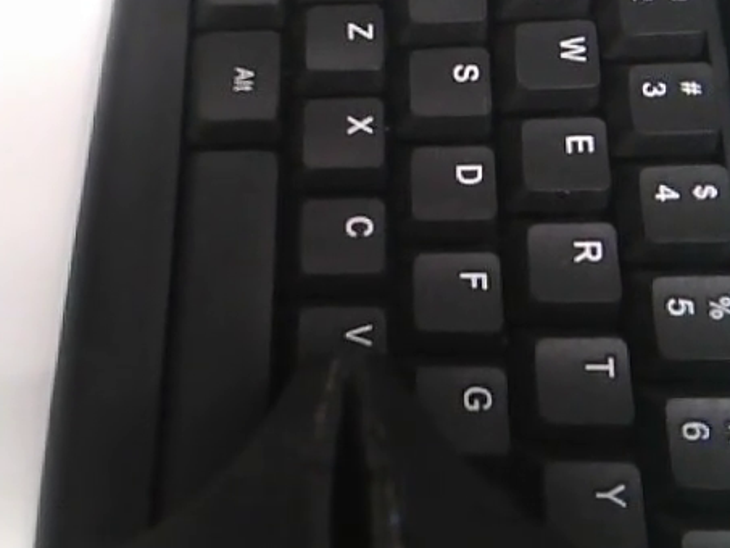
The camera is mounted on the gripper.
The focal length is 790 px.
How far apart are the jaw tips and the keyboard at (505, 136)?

0.061 m

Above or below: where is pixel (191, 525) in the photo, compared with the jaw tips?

below

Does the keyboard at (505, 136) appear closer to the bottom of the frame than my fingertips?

no

